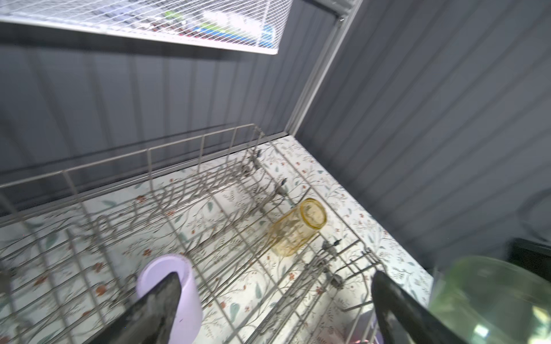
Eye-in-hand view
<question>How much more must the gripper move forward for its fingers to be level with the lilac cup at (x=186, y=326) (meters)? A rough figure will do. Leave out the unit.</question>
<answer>0.08</answer>
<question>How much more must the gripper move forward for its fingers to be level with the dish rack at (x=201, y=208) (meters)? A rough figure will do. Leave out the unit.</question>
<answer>0.33</answer>
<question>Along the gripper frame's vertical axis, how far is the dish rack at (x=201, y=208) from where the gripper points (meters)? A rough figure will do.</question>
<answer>down 0.21</answer>
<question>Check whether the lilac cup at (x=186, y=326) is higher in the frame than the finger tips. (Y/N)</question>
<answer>N</answer>
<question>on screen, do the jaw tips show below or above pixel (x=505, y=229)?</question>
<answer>below</answer>
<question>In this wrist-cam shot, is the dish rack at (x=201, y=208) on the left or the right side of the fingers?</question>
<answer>left</answer>
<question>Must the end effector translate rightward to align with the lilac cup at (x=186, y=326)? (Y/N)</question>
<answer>N</answer>
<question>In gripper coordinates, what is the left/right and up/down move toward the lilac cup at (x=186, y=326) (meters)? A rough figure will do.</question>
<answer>left 0.12, down 0.20</answer>
